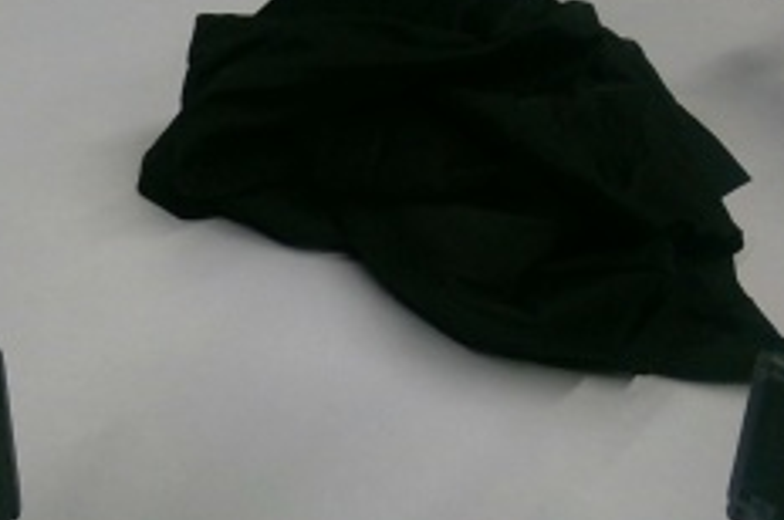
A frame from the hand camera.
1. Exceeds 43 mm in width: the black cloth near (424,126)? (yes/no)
Yes.
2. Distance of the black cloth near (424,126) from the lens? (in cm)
Approx. 22.1 cm.
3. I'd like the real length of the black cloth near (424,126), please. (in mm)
Approx. 175 mm.
